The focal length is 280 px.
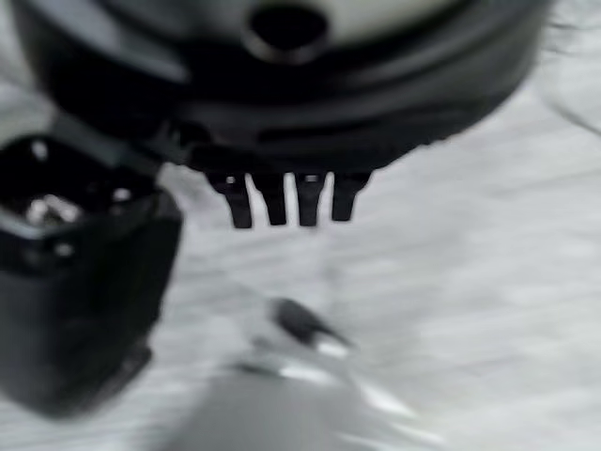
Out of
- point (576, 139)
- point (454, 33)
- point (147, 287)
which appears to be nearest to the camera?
point (454, 33)

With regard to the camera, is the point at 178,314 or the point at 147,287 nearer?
the point at 147,287

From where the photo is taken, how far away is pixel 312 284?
1.941 feet

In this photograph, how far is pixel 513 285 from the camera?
1.842 feet

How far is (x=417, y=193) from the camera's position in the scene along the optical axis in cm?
58.3

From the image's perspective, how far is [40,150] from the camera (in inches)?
4.64

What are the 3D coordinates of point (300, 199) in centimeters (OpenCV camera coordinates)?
(0.0, -1.6, 12.7)

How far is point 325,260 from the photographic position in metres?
0.593

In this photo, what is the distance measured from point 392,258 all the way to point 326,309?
0.171m

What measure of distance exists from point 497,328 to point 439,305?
0.384 feet

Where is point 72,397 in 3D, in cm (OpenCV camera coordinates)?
(-11.3, 8.1, 14.0)

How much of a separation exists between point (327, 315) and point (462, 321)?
10.54 inches

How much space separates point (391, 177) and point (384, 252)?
0.515 ft

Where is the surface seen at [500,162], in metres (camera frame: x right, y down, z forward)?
(0.405, -0.147, 0.571)

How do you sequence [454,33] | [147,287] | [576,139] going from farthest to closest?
[576,139]
[147,287]
[454,33]

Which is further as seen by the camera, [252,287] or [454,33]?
[252,287]

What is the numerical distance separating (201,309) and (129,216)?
1.749 feet

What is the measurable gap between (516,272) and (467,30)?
0.657m

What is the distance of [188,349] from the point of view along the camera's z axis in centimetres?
61.1

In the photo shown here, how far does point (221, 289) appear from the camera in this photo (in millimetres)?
611

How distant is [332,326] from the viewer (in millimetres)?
583

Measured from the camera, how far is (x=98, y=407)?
0.530 ft

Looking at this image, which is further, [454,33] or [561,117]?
[561,117]
